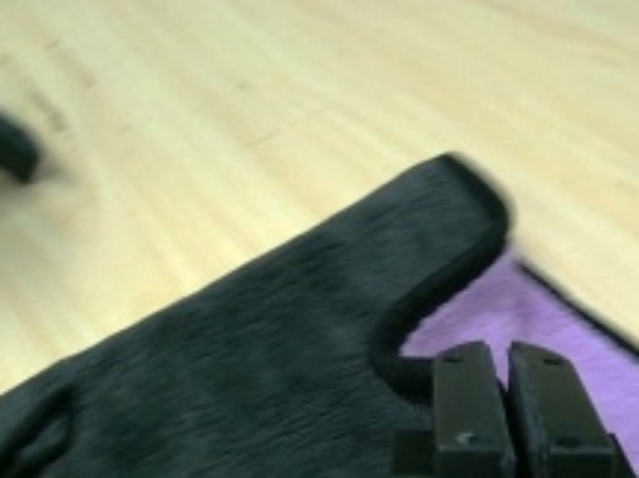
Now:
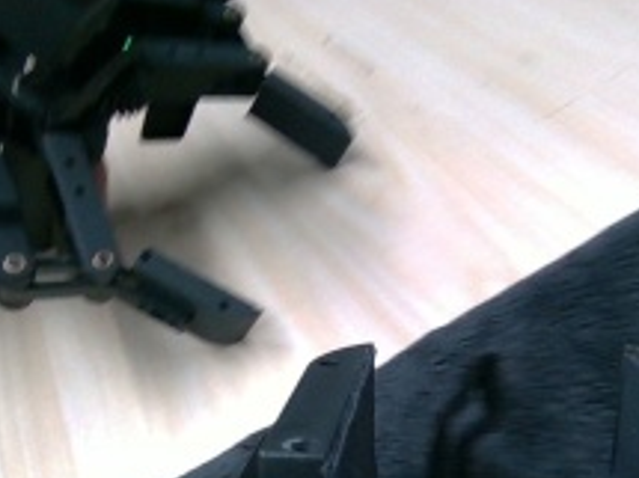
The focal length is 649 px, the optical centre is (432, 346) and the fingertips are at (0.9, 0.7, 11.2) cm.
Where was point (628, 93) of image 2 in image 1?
[325, 130]
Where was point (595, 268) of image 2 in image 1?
[221, 301]
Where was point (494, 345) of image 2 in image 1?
[113, 374]
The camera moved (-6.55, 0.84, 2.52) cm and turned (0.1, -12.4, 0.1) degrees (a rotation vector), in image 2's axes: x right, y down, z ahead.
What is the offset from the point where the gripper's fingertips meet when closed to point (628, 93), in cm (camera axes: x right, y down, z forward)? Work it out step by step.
Match in image 1: (325, 130)
Lens distortion: small
Corrected for the turn = (325, 130) rotated by (-0.1, 12.4, -0.1) degrees = (466, 134)
Disparity in x = 466 - 628 = -162 px
Pixels from centre = 466 - 432 = 34 px
Depth = (focal length * move right - pixels from centre * move ahead) / disparity = (649 * (-6.55) - 34 * 2.52) / (-162) = (-4250.95 - 85.68) / (-162) = -4336.63 / (-162) = 26.8 cm
Right of the camera ≈ 8.1 cm
Down from the camera ≈ -10.6 cm
Offset = (right, down, depth) - fingertips = (8.1, -10.6, 26.8) - (0.9, 0.7, 11.2) = (7.2, -11.3, 15.6) cm
Between the fingers? no
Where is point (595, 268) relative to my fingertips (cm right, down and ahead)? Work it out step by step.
Match in image 1: (221, 301)
Lens distortion: small
Corrected for the turn = (221, 301) rotated by (-0.1, 12.4, -0.1) degrees = (368, 304)
Disparity in x = 368 - 595 = -227 px
Pixels from centre = 368 - 432 = -64 px
Depth = (focal length * move right - pixels from centre * move ahead) / disparity = (649 * (-6.55) - (-64) * 2.52) / (-227) = (-4250.95 - (-161.28)) / (-227) = -4089.67 / (-227) = 18.0 cm
Right of the camera = (x - centre x) * depth / focal length = (595 - 432) * 18.0 / 649 = 4.5 cm
Down from the camera = (y - centre y) * depth / focal length = (268 - 346) * 18.0 / 649 = -2.2 cm
Offset = (right, down, depth) - fingertips = (4.5, -2.2, 18.0) - (0.9, 0.7, 11.2) = (3.6, -2.9, 6.8) cm
Between the fingers? no
